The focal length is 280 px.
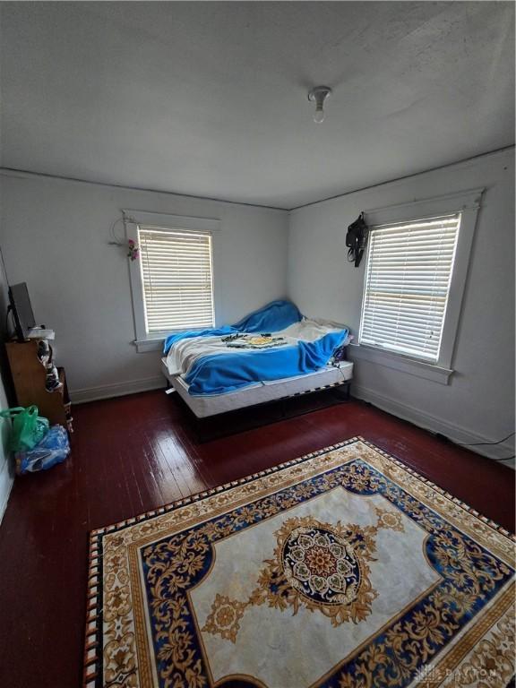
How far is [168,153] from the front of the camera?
2.36m

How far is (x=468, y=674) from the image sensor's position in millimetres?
1109

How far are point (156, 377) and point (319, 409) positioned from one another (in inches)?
87.9

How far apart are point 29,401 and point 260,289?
3.18 meters

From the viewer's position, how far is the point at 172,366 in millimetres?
3277

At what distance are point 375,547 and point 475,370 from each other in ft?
5.93

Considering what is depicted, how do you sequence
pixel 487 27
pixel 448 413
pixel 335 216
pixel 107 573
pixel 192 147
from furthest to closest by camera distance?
pixel 335 216
pixel 448 413
pixel 192 147
pixel 107 573
pixel 487 27

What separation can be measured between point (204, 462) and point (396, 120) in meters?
2.85

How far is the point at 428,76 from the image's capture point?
1417mm

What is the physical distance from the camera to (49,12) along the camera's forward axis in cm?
110

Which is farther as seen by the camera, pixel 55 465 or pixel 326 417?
pixel 326 417

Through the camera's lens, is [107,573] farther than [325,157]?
No

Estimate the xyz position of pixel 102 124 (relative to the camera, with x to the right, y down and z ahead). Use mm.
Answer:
(-1053, -1490, 1901)

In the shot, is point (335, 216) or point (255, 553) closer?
point (255, 553)

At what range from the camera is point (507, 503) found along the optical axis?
193 cm

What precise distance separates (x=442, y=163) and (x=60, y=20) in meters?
2.81

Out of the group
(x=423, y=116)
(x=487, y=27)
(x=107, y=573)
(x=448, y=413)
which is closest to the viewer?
(x=487, y=27)

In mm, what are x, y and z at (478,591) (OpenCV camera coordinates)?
(1096, 1229, 1393)

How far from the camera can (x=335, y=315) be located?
3861 mm

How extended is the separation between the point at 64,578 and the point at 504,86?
11.3 feet

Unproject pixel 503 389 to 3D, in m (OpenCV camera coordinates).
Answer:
(2.05, 0.38, 2.34)

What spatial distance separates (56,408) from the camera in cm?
259

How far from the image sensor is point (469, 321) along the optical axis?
2502mm
